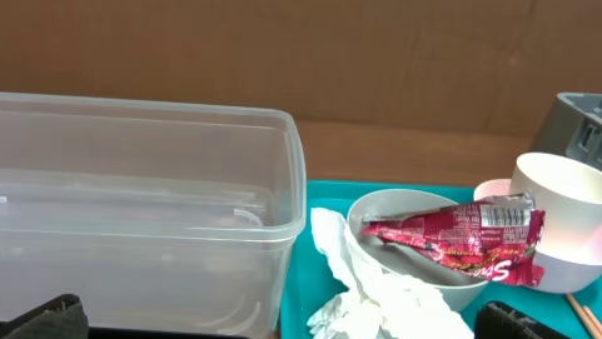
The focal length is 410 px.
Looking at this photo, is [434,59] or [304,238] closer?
[304,238]

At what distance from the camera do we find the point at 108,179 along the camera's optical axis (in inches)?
15.51

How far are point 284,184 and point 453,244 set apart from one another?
0.448ft

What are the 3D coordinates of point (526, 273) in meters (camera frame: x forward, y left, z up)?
(0.281, -0.153, -0.071)

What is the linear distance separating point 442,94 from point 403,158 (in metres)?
0.142

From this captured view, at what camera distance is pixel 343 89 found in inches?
23.72

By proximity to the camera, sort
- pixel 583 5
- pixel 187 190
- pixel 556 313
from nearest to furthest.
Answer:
pixel 556 313 < pixel 187 190 < pixel 583 5

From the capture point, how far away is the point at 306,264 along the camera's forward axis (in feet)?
1.129

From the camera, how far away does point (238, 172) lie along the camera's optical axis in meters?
0.393

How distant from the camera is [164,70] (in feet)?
1.911

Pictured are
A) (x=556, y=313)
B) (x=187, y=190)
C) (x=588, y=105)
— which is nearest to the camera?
(x=556, y=313)

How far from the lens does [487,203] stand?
1.000ft

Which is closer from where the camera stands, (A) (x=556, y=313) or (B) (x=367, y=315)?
(B) (x=367, y=315)

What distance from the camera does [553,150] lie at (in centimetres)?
49.0

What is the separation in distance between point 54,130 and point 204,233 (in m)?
0.232

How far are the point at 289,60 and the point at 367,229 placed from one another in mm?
325

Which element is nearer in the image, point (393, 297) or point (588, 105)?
point (393, 297)

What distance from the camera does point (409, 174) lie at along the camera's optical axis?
0.501 metres

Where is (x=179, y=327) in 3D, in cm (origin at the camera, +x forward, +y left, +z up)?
(27.8, 8.5, -11.0)

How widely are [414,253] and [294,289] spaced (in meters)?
0.109

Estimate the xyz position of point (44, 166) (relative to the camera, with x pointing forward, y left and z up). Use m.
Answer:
(0.381, 0.249, 0.002)

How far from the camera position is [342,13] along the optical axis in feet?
1.805

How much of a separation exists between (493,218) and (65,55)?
0.583 meters
